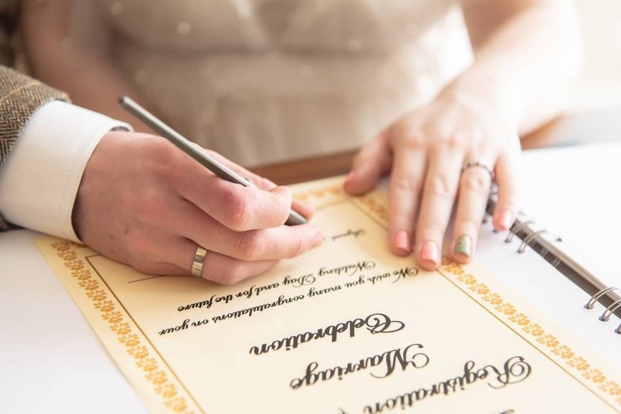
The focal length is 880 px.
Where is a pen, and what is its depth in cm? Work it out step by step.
Position in the image: (196, 152)
Endpoints: (119, 99), (303, 223)
Apparent size = √((303 − 119)² + (223 − 99)²) = 222 px
Actual size ≈ 12.5 cm
Depth = focal length × actual size ÷ apparent size = 880 × 12.5 ÷ 222 = 49.5 cm
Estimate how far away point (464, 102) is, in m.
0.671
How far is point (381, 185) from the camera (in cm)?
65.7
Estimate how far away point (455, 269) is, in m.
0.549
